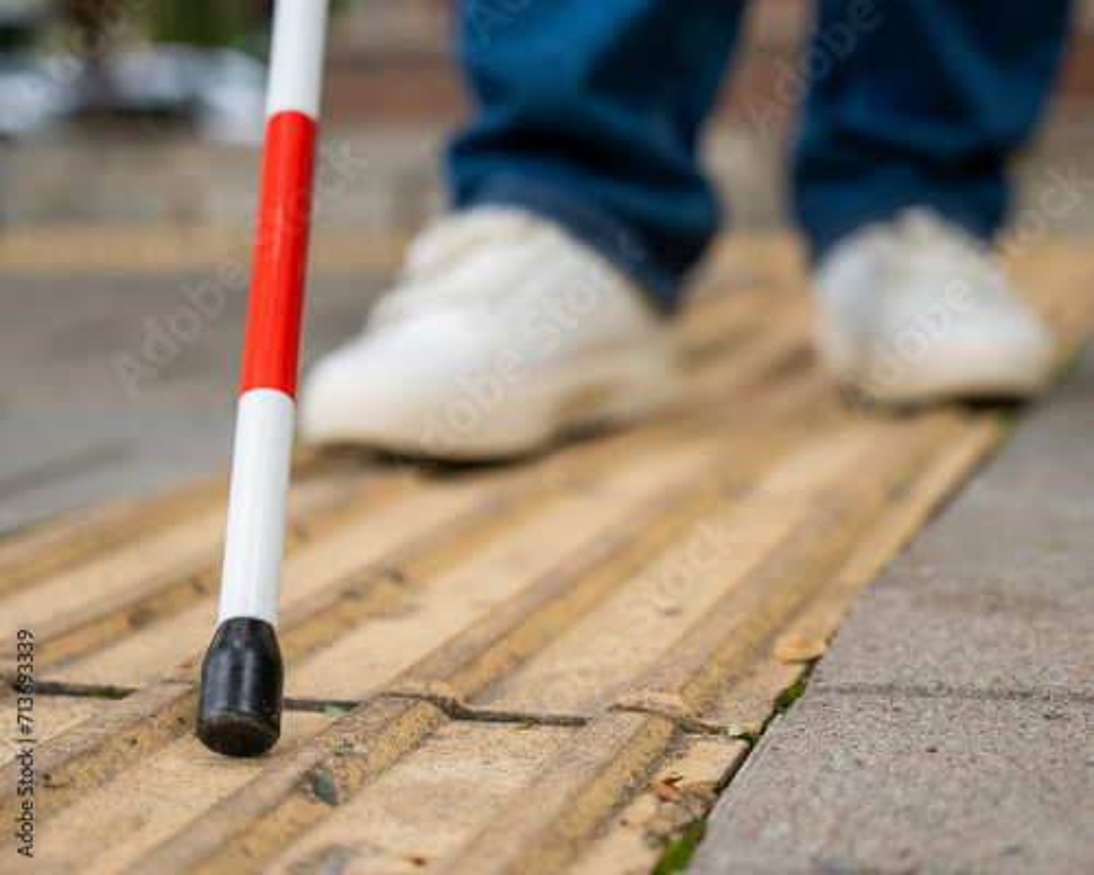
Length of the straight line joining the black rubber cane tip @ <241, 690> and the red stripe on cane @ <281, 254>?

Around 0.17 m.

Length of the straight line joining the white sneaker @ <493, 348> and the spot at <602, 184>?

Around 0.14 m.

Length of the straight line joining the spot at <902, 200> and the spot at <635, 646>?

Around 0.61 m.

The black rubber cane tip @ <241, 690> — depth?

0.72 m from the camera.

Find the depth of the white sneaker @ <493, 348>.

I'd say 1.20 m.

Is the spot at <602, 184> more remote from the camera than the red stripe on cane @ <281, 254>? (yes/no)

Yes

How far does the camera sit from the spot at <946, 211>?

Approximately 1.41 m.

